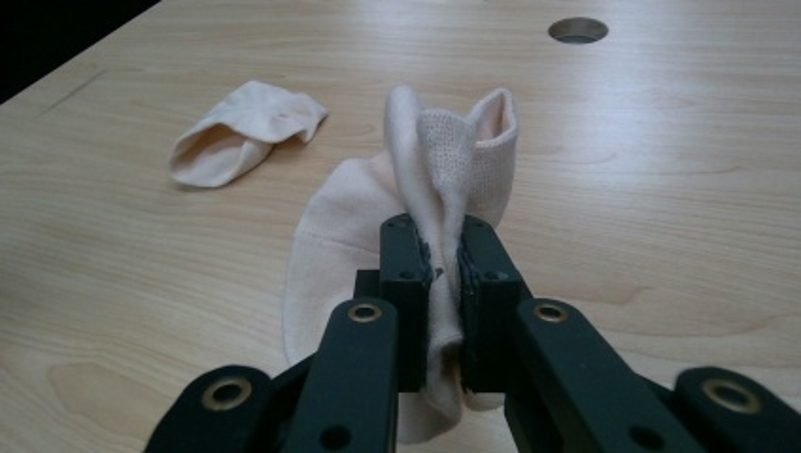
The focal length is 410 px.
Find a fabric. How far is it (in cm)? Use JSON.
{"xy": [265, 114], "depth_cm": 30.8}
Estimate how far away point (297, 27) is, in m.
0.451
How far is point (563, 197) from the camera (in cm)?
24.2
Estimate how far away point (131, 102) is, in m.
0.393
